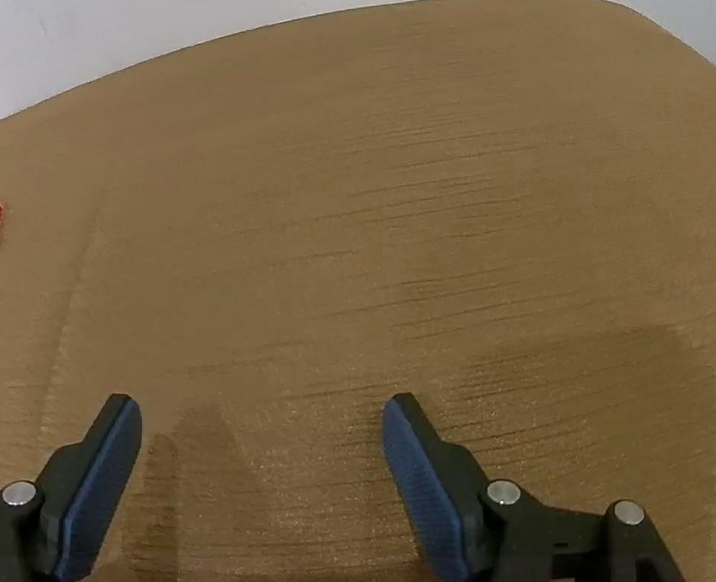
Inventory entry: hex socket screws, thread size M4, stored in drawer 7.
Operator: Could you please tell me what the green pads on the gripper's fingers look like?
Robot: The pads are blue, not green.
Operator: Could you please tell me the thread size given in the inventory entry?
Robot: M4
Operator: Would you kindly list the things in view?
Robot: Two gripper fingers, a brown surface, a pale background and a bit of something red at the left edge.
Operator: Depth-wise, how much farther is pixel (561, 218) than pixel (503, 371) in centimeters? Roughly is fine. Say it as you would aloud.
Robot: Three centimetres.
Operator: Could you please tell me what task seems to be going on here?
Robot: No clear task is visible; the open gripper is just facing a mostly bare surface.
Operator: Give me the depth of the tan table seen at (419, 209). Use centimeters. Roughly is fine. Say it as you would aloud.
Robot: Eighteen centimetres.
